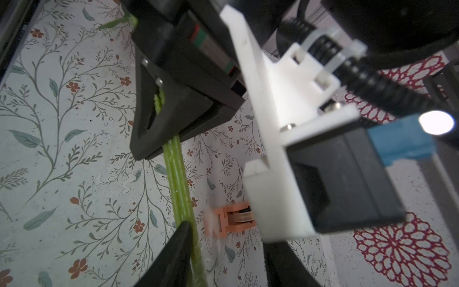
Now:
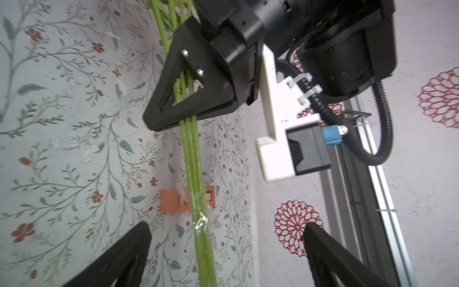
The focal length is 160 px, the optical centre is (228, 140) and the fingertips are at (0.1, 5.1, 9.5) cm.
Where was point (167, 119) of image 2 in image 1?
[147, 146]
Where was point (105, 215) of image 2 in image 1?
[149, 244]
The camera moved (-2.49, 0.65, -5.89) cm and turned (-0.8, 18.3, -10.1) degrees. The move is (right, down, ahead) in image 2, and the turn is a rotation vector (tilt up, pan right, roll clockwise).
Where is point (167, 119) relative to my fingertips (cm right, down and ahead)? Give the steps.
Same point in image 1: (147, 146)
Lens distortion: small
Without the rotation = (147, 146) rotated by (0.8, -18.3, 10.1) degrees = (68, 122)
Shift in x = 68 - 167 = -99 px
Pixels from centre = 68 - 228 = -160 px
Depth = (focal length * move right - pixels from centre * move ahead) / shift = (160 * (-2.49) - (-160) * (-5.89)) / (-99) = (-398.4 - 942.4) / (-99) = -1340.8 / (-99) = 13.5 cm
Right of the camera = (x - centre x) * depth / focal length = (167 - 228) * 13.5 / 160 = -5.1 cm
Down from the camera = (y - centre y) * depth / focal length = (119 - 140) * 13.5 / 160 = -1.8 cm
Offset = (right, down, depth) - fingertips = (-5.1, -1.8, 13.5) - (0.1, 5.1, 9.5) = (-5.2, -6.9, 4.0) cm
Between the fingers? no
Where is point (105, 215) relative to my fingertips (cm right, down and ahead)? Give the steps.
Same point in image 1: (149, 244)
Lens distortion: small
Without the rotation = (149, 244) rotated by (0.8, -18.3, 10.1) degrees = (48, 245)
Shift in x = 48 - 105 = -57 px
Pixels from centre = 48 - 228 = -180 px
Depth = (focal length * move right - pixels from centre * move ahead) / shift = (160 * (-2.49) - (-180) * (-5.89)) / (-57) = (-398.4 - 1060.2) / (-57) = -1458.6 / (-57) = 25.6 cm
Right of the camera ≈ -19.6 cm
Down from the camera ≈ 11.2 cm
Offset = (right, down, depth) - fingertips = (-19.6, 11.2, 25.6) - (0.1, 5.1, 9.5) = (-19.7, 6.1, 16.1) cm
Between the fingers? no
